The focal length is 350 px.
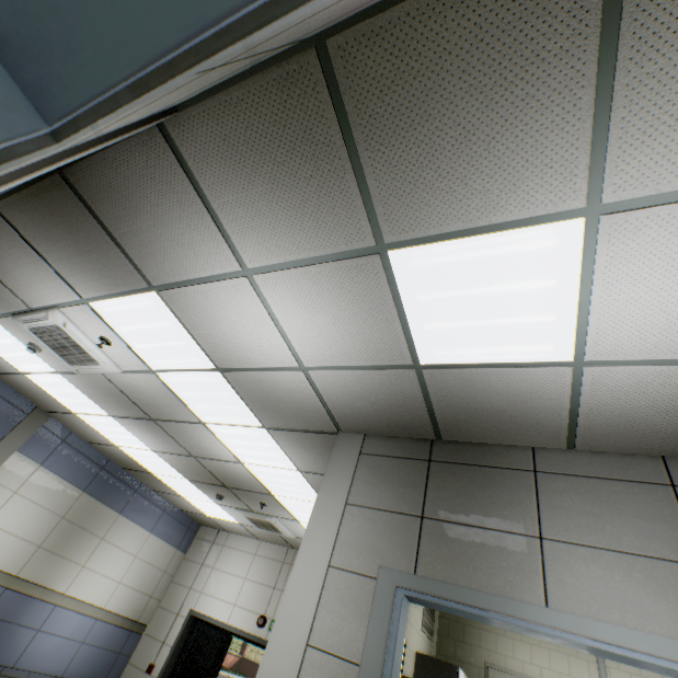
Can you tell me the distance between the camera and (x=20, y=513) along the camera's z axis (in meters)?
5.95

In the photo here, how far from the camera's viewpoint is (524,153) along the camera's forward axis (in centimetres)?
151

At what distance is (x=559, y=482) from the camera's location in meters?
2.64

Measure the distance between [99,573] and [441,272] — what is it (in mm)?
8941

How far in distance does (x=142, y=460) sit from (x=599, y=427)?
7126 millimetres

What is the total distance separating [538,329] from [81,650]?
9.69 meters

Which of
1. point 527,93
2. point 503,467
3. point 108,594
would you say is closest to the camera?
point 527,93

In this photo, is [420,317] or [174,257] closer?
[420,317]

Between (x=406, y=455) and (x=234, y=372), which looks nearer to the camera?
(x=406, y=455)

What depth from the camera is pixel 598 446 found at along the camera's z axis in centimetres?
265

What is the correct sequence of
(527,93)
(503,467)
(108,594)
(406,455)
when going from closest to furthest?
(527,93), (503,467), (406,455), (108,594)

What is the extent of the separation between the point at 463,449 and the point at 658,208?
221 centimetres

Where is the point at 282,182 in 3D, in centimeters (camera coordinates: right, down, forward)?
(-31, -86, 192)

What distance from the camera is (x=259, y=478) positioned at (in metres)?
5.37

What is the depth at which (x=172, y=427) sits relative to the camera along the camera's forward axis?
4983mm

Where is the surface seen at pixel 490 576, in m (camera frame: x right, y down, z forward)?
(1.01, 1.59, 2.37)

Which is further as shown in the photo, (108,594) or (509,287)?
(108,594)

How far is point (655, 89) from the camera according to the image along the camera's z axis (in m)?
1.26

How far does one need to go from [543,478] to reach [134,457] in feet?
22.5

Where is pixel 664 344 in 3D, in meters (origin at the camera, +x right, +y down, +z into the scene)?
(1.78, 0.03, 1.93)

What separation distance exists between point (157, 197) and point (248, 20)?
82.7 inches

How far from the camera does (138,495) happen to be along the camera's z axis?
782cm

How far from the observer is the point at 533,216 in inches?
65.8
